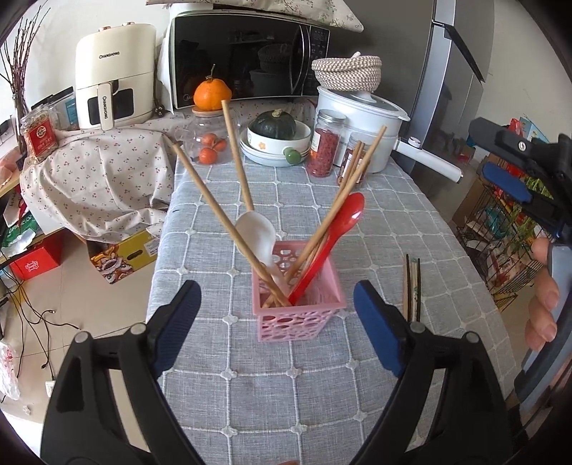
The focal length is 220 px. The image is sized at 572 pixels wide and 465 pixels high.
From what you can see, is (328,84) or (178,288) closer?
(178,288)

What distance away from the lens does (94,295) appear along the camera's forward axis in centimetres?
49.9

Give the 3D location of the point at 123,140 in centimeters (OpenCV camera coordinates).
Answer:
(-37.1, -20.6, 41.2)

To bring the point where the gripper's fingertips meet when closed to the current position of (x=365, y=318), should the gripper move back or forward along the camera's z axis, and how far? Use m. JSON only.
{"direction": "back", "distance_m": 0.035}

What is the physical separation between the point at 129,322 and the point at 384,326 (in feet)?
2.160

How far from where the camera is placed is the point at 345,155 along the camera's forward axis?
0.421m

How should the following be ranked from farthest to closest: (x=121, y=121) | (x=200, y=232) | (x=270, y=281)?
(x=121, y=121)
(x=200, y=232)
(x=270, y=281)

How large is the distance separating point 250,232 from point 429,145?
0.723 m

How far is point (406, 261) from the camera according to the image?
1.068 feet

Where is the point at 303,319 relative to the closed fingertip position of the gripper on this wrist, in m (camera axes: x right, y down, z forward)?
(0.025, 0.051, 0.056)

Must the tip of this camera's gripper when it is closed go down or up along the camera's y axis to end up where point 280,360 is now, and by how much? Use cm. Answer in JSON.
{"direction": "down", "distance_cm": 11.6}

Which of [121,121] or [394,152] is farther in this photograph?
[394,152]

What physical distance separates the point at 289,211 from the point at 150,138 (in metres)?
0.381

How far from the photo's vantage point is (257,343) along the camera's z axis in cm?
22.6

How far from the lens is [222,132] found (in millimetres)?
491

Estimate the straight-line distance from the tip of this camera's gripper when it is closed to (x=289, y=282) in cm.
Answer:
9.8

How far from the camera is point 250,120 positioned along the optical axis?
1.876 feet

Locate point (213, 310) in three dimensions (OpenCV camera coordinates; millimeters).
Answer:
(-76, 105, 248)

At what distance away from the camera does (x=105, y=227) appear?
0.468 meters

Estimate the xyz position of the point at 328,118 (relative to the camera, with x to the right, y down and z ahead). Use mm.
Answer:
(102, -207, 383)

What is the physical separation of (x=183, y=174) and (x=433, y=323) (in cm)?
56.1

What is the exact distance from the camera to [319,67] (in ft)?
1.288

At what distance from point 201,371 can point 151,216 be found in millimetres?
486

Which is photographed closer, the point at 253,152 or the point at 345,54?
the point at 253,152

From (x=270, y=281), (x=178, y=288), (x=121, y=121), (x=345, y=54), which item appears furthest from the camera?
(x=345, y=54)

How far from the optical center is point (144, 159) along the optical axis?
18.00 inches

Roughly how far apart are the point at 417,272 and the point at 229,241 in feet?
1.025
